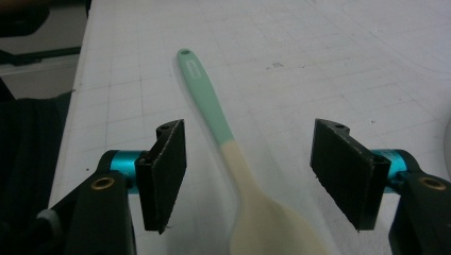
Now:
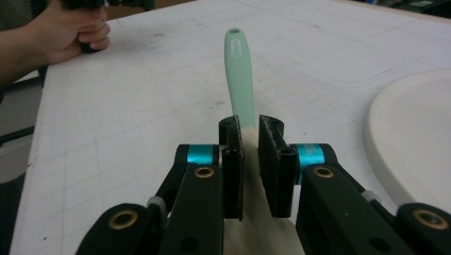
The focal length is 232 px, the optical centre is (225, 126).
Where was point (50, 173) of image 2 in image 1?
[94, 104]
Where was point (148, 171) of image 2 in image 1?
[194, 124]
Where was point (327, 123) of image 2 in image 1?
[401, 115]
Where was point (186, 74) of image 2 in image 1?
[243, 24]
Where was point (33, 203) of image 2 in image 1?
[77, 131]
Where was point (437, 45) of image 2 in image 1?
out of view
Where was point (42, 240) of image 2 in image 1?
[84, 170]
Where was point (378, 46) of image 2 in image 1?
out of view
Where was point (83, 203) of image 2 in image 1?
[125, 142]
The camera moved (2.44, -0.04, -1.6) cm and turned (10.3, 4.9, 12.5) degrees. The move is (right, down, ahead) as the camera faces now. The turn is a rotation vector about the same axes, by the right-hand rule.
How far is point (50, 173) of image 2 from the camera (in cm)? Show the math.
Match in image 1: (94, 104)
Lens distortion: small
With the camera's turn undone = (94, 104) rotated by (-10.3, -4.9, -12.5) degrees = (68, 179)
Disparity in x = 68 - 50 = 18 px
Pixels from centre = 68 - 225 = -157 px
Depth = (focal length * move right - pixels from centre * move ahead) / disparity = (232 * 2.44 - (-157) * (-1.6)) / 18 = (566.08 - 251.2) / 18 = 314.88 / 18 = 17.5 cm
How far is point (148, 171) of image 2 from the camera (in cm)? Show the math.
Match in image 1: (194, 124)
Lens distortion: small
With the camera's turn undone = (194, 124) rotated by (-10.3, -4.9, -12.5) degrees = (178, 175)
Disparity in x = 178 - 148 = 30 px
Pixels from centre = 178 - 225 = -47 px
Depth = (focal length * move right - pixels from centre * move ahead) / disparity = (232 * 2.44 - (-47) * (-1.6)) / 30 = (566.08 - 75.2) / 30 = 490.88 / 30 = 16.4 cm
